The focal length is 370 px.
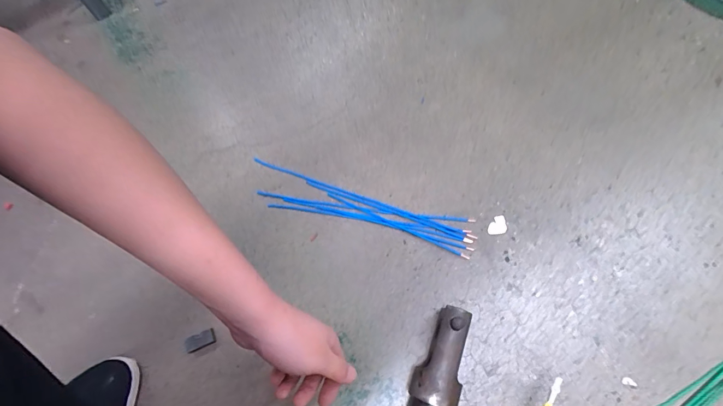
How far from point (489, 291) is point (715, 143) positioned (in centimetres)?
48.7

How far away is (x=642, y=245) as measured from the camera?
576 mm

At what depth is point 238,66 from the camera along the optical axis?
31.12 inches

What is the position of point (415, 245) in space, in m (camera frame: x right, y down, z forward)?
(0.088, 0.070, 0.603)

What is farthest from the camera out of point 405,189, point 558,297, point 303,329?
point 405,189

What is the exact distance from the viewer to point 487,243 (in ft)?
1.947

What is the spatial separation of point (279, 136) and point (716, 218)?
75.3 cm

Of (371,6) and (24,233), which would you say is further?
(371,6)

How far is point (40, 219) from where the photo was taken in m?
0.680

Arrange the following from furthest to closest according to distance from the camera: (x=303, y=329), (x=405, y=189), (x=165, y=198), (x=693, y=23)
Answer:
(x=693, y=23), (x=405, y=189), (x=303, y=329), (x=165, y=198)

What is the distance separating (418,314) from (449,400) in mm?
126

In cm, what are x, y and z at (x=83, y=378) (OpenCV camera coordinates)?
(-38.1, 24.1, 50.4)

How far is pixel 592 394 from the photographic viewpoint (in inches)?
19.61

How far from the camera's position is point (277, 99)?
2.488 ft

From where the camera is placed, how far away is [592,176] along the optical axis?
2.070 ft

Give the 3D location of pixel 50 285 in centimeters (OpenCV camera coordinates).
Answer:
(-52.7, 13.9, 62.2)

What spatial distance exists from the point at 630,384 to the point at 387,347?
1.086 feet

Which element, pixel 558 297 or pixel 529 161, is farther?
pixel 529 161

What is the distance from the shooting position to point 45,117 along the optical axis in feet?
0.800

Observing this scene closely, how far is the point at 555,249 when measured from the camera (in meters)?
0.583

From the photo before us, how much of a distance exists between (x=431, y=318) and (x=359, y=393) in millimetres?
148

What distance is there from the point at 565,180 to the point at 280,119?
0.537 metres

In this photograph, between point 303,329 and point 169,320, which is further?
point 169,320
